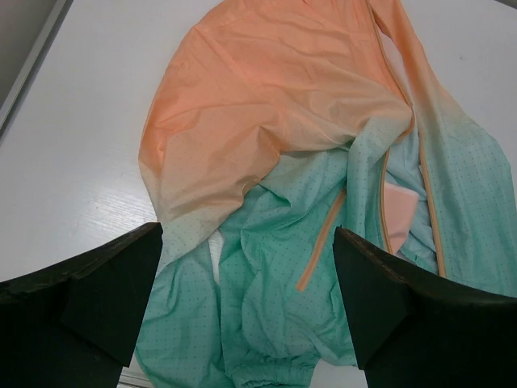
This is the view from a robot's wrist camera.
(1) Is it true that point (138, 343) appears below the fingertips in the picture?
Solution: yes
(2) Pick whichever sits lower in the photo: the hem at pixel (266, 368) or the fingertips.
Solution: the hem at pixel (266, 368)
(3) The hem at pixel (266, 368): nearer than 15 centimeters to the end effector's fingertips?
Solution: no
